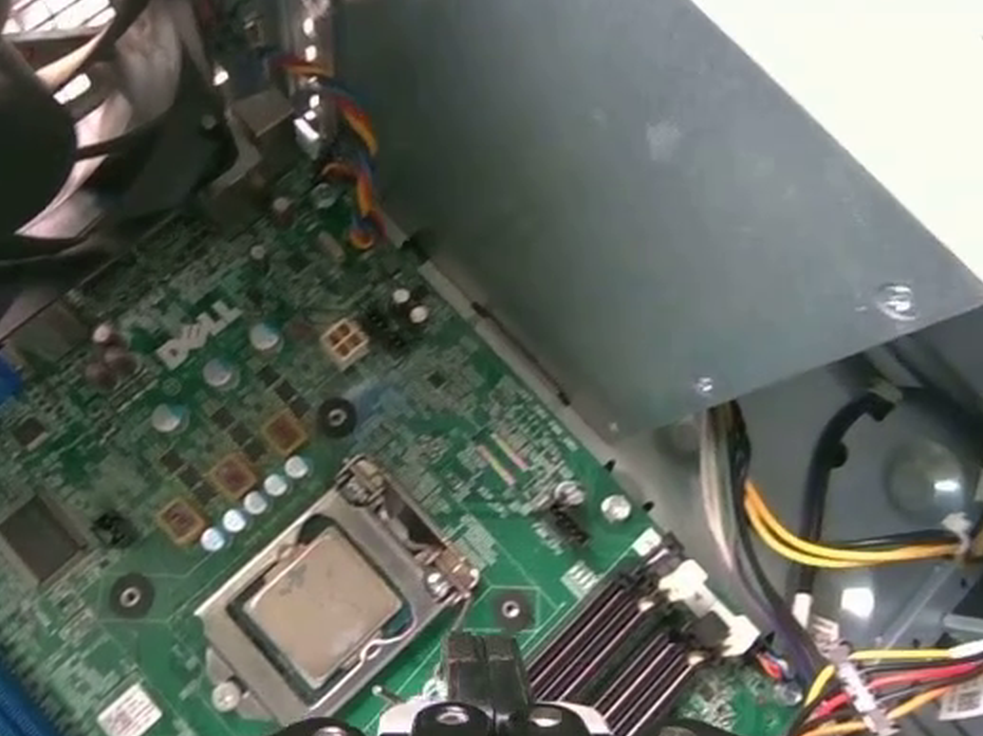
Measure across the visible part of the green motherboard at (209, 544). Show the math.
Physical size ≈ 15.9 cm
Edges: (41, 704), (456, 312)
Apparent size = √((456 - 41)² + (704 - 312)²) = 571 px
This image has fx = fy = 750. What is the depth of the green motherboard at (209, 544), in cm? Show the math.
Distance from the camera = focal length × physical size / apparent size = 750 × 15.9 / 571 = 20.9 cm
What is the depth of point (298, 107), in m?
0.225
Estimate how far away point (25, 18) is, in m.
0.148
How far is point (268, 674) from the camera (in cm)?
20.2
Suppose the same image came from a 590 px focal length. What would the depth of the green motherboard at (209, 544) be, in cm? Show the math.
Distance from the camera = focal length × physical size / apparent size = 590 × 15.9 / 571 = 16.4 cm
